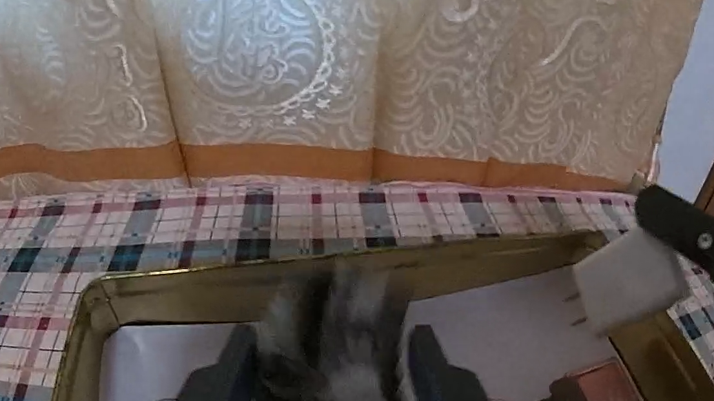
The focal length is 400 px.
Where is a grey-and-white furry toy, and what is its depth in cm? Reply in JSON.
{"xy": [337, 369], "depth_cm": 9.2}
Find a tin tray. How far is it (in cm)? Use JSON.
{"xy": [85, 343], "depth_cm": 14.0}
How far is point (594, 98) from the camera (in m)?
0.270
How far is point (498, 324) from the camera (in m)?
0.202
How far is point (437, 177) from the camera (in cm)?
32.3
